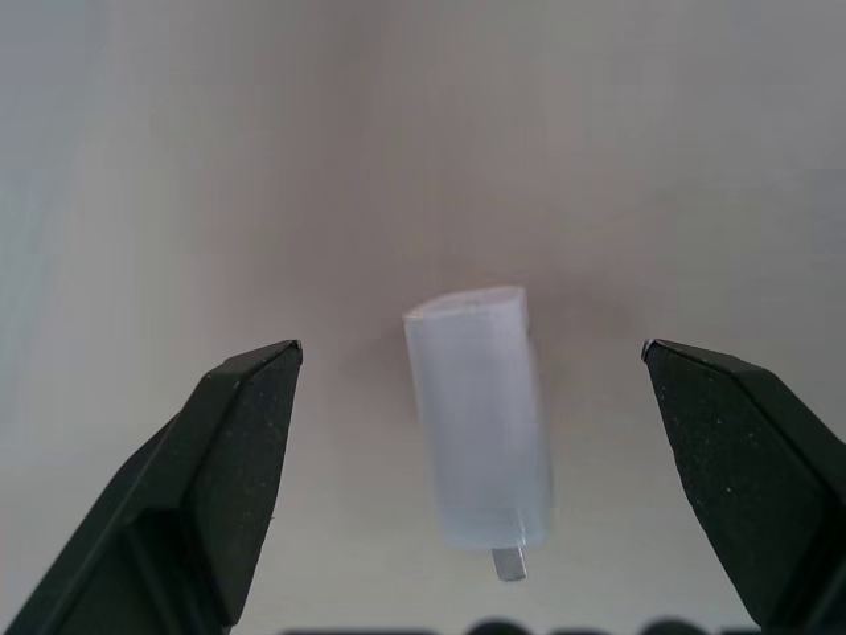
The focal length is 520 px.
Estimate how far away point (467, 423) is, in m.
0.096
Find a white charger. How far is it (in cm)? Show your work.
Location: (479, 420)
Endpoints: (428, 445), (542, 428)
Span in pixels = √((542 − 428)² + (445 − 428)²) = 115 px
Physical span ≈ 2.1 cm
Distance = focal length × physical span / span in pixels = 520 × 2.1 / 115 = 9.5 cm
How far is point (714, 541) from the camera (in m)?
0.079
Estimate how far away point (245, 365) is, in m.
0.080
